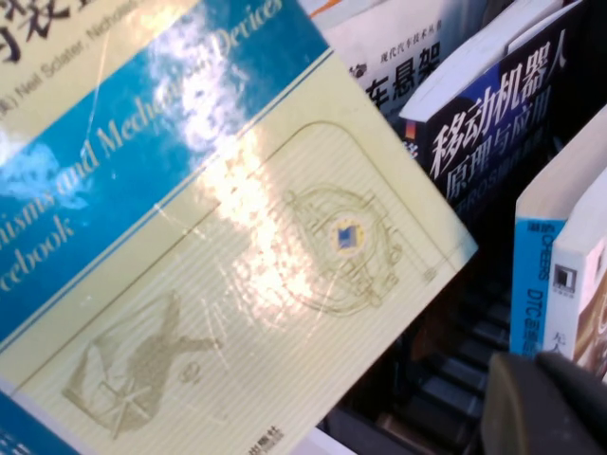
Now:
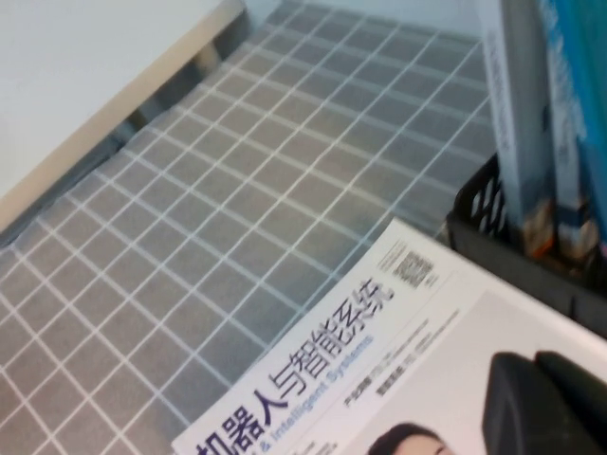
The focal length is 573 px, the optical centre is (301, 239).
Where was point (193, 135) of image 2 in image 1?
out of view
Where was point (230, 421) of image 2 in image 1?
out of view
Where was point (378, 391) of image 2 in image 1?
out of view
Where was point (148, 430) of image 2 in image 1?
out of view
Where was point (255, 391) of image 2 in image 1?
out of view
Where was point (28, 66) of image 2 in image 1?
out of view
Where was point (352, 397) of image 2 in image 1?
out of view
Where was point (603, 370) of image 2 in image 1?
out of view
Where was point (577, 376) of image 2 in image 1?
on the gripper
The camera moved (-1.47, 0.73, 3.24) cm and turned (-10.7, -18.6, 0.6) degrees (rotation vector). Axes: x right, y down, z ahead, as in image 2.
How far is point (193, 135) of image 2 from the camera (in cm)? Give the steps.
Match in image 1: out of view, so can't triangulate
Estimated depth ≈ 61.8 cm
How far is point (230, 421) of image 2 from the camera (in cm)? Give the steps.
Match in image 1: out of view, so can't triangulate
Estimated depth ≈ 36.1 cm
